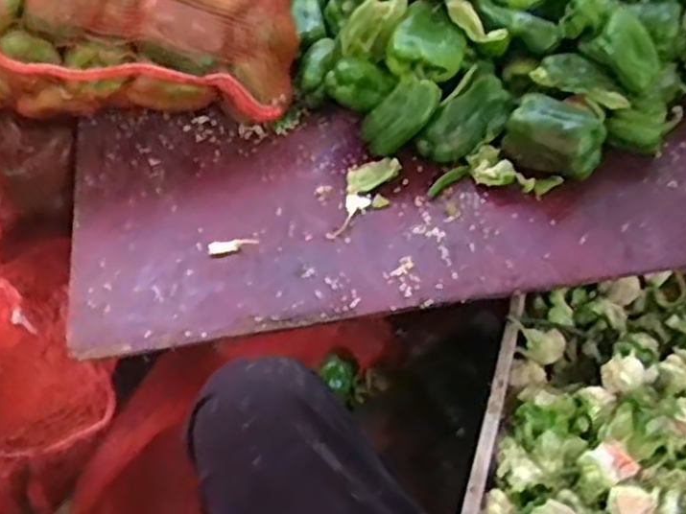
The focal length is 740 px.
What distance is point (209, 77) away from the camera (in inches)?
37.71

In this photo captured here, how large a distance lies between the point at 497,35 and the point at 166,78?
443mm

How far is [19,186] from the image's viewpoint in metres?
1.17

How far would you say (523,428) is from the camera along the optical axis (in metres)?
0.81

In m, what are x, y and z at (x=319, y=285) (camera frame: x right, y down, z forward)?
(-0.027, 0.032, 0.836)

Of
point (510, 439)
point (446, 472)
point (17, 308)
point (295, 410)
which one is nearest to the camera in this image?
point (295, 410)

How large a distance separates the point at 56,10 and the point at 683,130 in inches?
31.88

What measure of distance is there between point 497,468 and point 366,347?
391 mm

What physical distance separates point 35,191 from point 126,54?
0.37m

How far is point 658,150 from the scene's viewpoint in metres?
0.98

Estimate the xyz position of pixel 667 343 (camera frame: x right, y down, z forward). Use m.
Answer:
(0.387, 0.104, 0.875)

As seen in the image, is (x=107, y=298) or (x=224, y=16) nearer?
(x=107, y=298)

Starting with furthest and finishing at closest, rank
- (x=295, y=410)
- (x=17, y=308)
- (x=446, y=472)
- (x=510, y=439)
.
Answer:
(x=446, y=472) → (x=17, y=308) → (x=510, y=439) → (x=295, y=410)

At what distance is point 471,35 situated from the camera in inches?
40.33

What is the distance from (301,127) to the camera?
3.418ft

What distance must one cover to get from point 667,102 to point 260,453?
756 millimetres

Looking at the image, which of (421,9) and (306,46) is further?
(306,46)

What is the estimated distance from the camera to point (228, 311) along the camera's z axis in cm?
81.4

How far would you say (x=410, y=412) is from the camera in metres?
1.13

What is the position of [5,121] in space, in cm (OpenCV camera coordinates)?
(-51.0, -20.5, 113.6)

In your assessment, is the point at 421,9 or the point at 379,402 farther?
the point at 379,402

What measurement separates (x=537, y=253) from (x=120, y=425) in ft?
1.95

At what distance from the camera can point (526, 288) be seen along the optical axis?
0.86 metres
